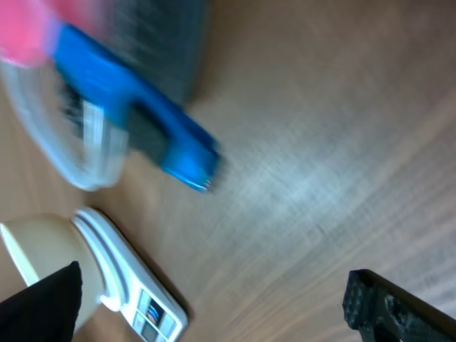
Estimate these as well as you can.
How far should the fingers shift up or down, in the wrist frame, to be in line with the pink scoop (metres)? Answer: About 0.074 meters up.
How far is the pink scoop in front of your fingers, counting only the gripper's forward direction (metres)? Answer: Roughly 0.077 meters.
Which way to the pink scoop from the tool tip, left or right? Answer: Hmm, left.
